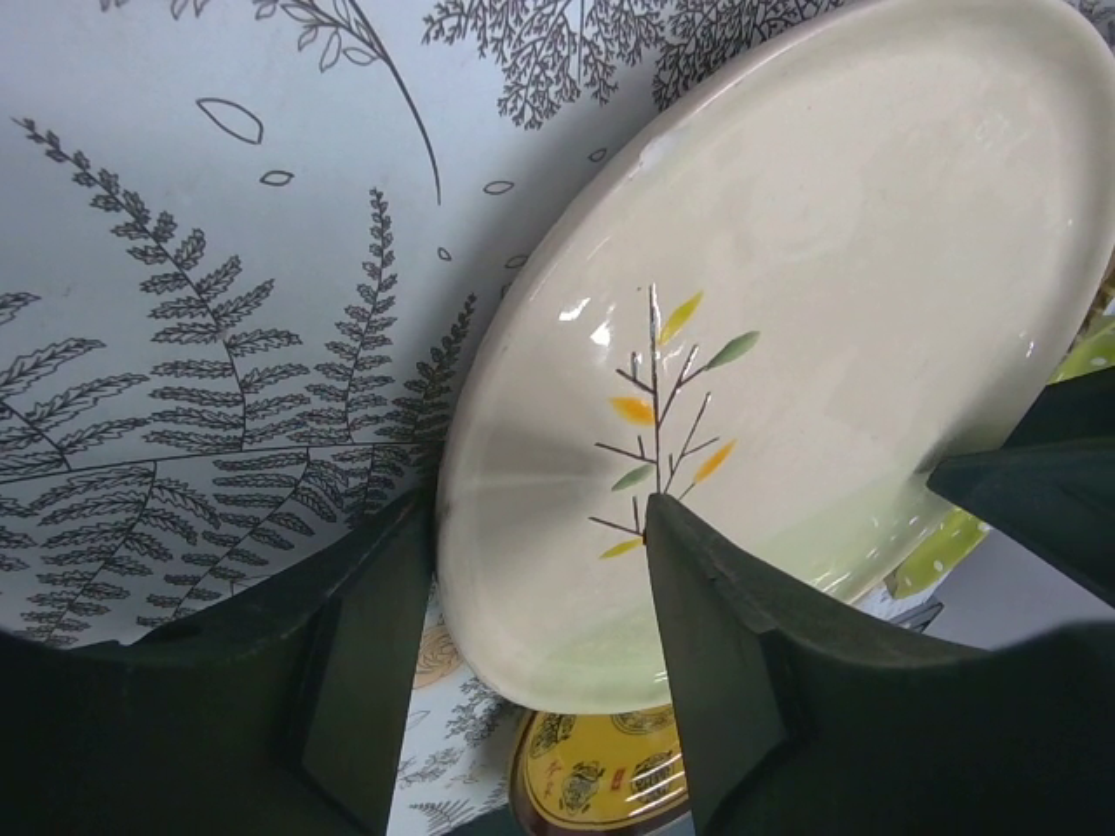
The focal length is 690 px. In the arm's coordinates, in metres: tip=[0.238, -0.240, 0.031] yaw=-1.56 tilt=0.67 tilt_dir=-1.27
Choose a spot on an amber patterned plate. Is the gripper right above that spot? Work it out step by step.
Amber patterned plate: pixel (601, 793)
Spot straight below the gripper: (532, 502)
Offset right in the picture ~ 0.026 m
Offset up in the picture ~ -0.178 m
Picture right, in the arm's axes = (cos(yaw), sin(yaw)) = (cos(-1.56), sin(-1.56)) = (0.011, -1.000)
Picture up, in the arm's axes = (-sin(yaw), cos(yaw)) = (1.000, 0.011)
Move = offset right * picture right + offset up * picture up = 0.026 * (0.011, -1.000) + (-0.178) * (1.000, 0.011) = (-0.178, -0.028) m
Target = tip + move = (0.238, -0.240) + (-0.178, -0.028) = (0.060, -0.268) m
Length of the move = sqrt((-0.178)**2 + (-0.028)**2) = 0.180 m
Lined up (within 0.02 m)? 0.180 >= 0.02, so no
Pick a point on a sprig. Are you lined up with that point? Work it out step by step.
Sprig: pixel (657, 415)
Spot straight below the gripper: (532, 502)
Offset right in the picture ~ 0.031 m
Offset up in the picture ~ 0.012 m
Picture right, in the arm's axes = (cos(yaw), sin(yaw)) = (cos(-1.56), sin(-1.56)) = (0.011, -1.000)
Picture up, in the arm's axes = (-sin(yaw), cos(yaw)) = (1.000, 0.011)
Move = offset right * picture right + offset up * picture up = 0.031 * (0.011, -1.000) + 0.012 * (1.000, 0.011) = (0.012, -0.031) m
Target = tip + move = (0.238, -0.240) + (0.012, -0.031) = (0.250, -0.271) m
Length of the move = sqrt(0.012**2 + (-0.031)**2) = 0.033 m
Lined up (within 0.02 m)? 0.033 >= 0.02, so no
